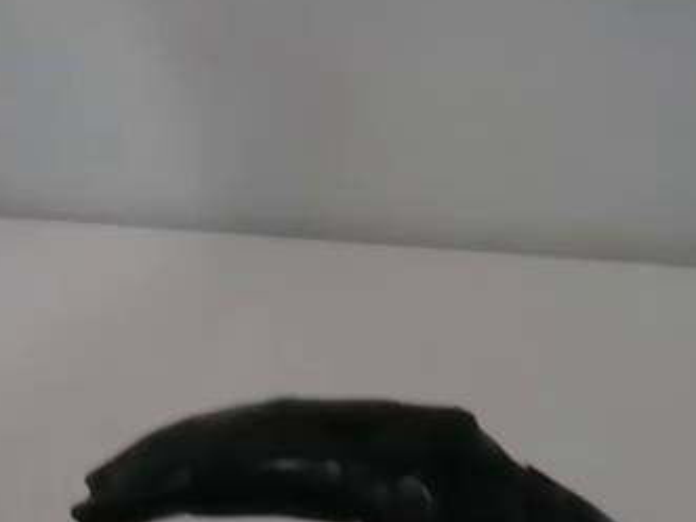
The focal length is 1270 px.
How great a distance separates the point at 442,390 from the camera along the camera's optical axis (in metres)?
0.445

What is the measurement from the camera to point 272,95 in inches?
21.12

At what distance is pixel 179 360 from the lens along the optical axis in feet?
1.636

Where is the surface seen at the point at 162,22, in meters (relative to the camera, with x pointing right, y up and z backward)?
(-0.079, 0.102, -0.541)

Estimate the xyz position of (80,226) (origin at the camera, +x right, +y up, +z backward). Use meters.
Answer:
(-0.130, 0.017, -0.628)

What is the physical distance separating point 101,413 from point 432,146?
0.538ft

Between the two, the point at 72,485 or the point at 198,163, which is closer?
the point at 72,485

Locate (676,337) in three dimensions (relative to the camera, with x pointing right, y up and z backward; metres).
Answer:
(0.114, -0.027, -0.442)

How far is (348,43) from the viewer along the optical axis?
50.1 cm

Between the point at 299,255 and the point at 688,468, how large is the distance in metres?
0.214

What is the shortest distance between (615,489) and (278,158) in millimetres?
231

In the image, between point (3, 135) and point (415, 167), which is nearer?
point (415, 167)

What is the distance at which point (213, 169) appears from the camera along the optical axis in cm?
57.9

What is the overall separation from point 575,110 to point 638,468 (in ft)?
0.469

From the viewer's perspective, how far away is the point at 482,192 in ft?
1.685

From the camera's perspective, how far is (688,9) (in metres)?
0.425

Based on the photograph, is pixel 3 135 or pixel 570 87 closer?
pixel 570 87

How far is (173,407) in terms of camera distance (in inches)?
18.61

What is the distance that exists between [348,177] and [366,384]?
0.117m

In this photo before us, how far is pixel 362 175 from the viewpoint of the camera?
538 mm

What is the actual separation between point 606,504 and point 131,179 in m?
0.310
